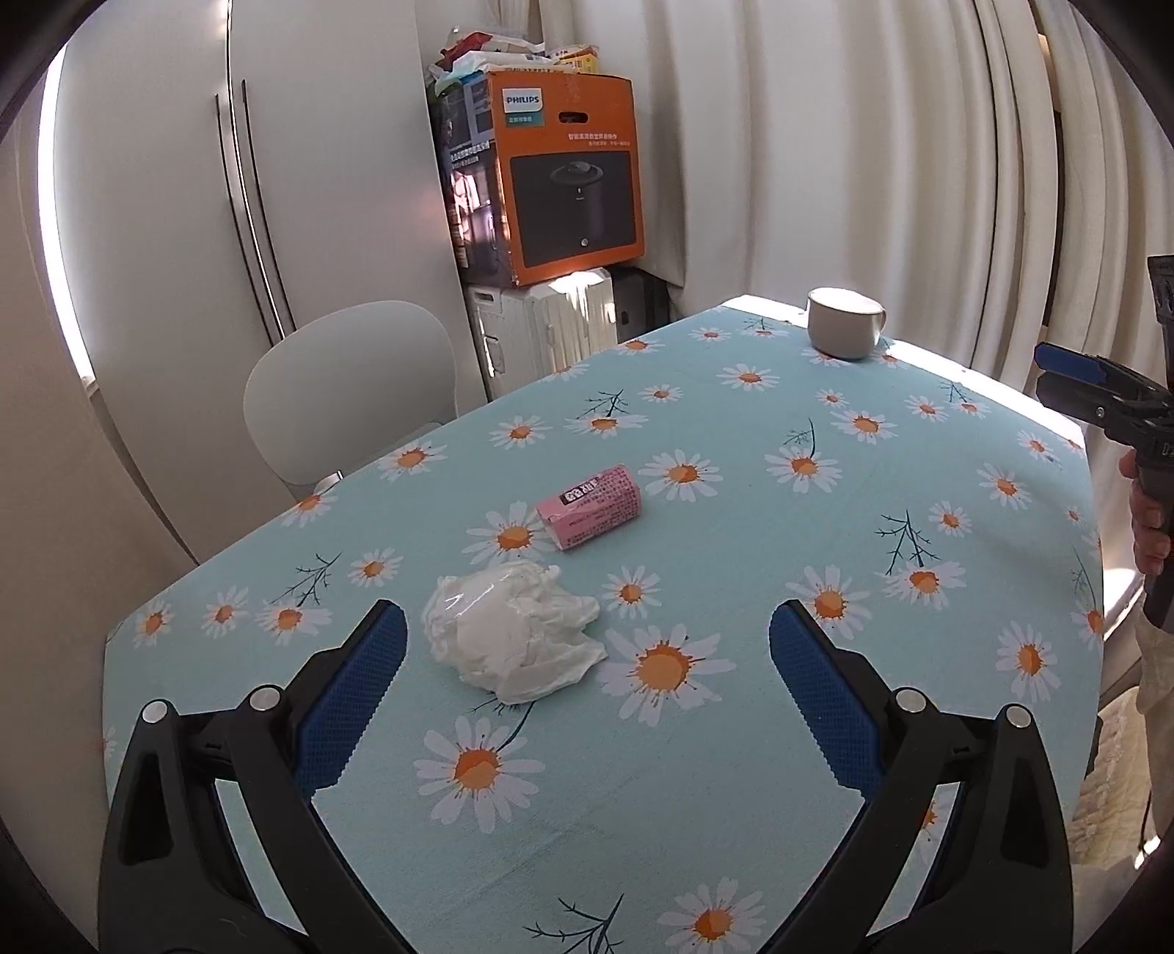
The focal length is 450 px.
Question: Suppose a straight sweep across the picture passes the white tissue and then the beige mug. Does it end on the left or right side?
Options: left | right
Answer: right

Question: Does the beige mug lie within pixel columns 0 to width / 2?
Options: yes | no
Answer: no

Question: If the beige mug and the white tissue were towed in a line straight toward the camera, would the beige mug be in front?
Options: no | yes
Answer: no

